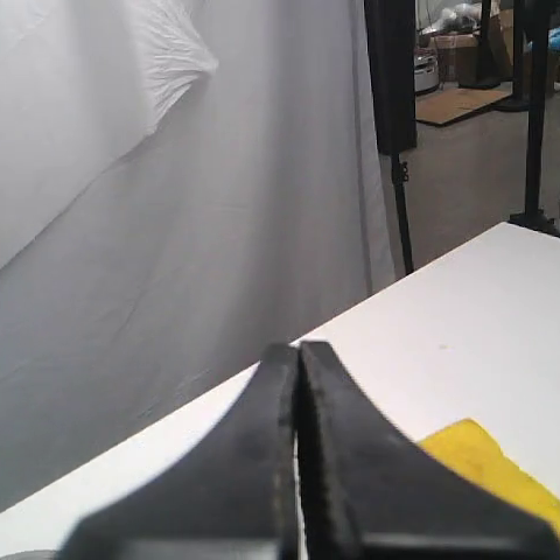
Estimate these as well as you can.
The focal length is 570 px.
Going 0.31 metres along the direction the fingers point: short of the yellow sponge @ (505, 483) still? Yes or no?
No.
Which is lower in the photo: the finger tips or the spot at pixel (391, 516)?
The spot at pixel (391, 516).
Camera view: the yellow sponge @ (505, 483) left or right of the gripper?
Right.
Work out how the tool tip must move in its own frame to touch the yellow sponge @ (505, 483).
Right 0.155 metres, down 0.238 metres, forward 0.241 metres.
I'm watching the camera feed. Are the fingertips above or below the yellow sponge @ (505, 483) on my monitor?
Above.
